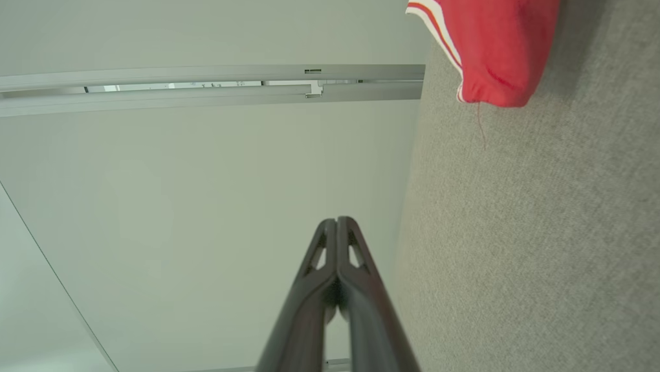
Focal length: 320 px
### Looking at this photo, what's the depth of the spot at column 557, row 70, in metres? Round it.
I'd say 0.17 metres.

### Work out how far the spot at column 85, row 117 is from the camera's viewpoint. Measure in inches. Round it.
It's roughly 23 inches from the lens.

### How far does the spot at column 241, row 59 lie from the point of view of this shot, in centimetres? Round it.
Close to 58 centimetres.

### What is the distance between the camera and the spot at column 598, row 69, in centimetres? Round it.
Roughly 15 centimetres.

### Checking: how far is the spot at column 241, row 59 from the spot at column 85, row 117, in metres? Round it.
roughly 0.32 metres

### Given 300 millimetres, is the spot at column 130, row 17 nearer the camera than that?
no

